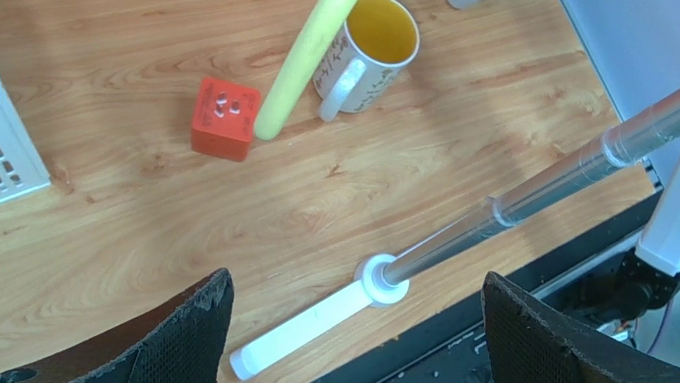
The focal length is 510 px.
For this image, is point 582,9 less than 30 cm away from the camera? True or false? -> False.
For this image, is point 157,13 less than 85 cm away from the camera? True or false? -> True.
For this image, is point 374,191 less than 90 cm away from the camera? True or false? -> True.
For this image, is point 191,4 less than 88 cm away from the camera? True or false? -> True.
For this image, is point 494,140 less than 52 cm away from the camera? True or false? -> False.
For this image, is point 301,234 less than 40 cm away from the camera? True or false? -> False.
